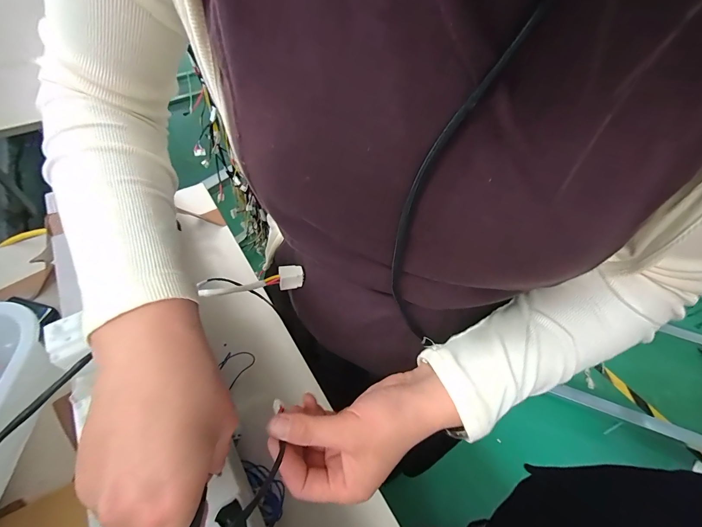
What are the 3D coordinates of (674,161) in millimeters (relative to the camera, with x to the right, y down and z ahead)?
(140, -44, 139)

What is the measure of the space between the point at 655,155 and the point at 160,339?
0.830 ft

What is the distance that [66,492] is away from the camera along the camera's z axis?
0.312m

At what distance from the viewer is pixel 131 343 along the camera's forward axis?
170mm

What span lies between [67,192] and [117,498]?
20.3 cm

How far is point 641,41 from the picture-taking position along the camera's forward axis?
11.7 centimetres

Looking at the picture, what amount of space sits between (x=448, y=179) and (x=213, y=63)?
0.160 meters

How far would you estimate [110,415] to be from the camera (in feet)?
0.533

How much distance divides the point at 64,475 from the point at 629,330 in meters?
0.559

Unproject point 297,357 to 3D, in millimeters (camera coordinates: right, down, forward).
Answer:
(-70, 123, 421)

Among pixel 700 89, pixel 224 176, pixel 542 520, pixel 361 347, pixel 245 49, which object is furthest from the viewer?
pixel 224 176

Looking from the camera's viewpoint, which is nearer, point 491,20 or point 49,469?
point 491,20

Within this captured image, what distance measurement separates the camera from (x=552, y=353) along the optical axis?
24.5 centimetres

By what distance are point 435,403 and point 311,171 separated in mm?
181

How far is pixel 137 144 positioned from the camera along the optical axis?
0.248m

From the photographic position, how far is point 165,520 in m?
0.152

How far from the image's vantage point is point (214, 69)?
202 millimetres

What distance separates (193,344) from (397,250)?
0.137m

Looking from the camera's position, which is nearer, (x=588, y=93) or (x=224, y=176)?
(x=588, y=93)

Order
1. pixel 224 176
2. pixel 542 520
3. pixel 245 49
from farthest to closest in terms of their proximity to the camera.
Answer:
1. pixel 224 176
2. pixel 542 520
3. pixel 245 49

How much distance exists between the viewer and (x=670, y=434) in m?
1.224

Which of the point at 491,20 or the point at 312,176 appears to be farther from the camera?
the point at 312,176

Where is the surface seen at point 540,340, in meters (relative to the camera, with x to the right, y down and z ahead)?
(0.147, 0.060, 0.249)
